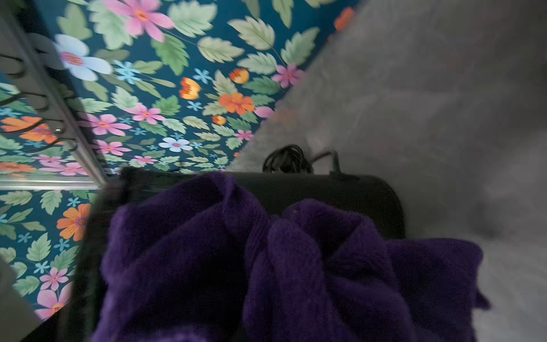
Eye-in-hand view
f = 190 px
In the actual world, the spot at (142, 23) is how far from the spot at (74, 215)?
762 millimeters
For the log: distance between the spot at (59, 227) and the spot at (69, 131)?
476 millimeters
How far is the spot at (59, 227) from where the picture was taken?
653 millimeters
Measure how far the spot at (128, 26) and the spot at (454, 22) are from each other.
393 millimeters
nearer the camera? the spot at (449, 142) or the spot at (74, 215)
The spot at (449, 142)
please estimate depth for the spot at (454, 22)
170 millimeters
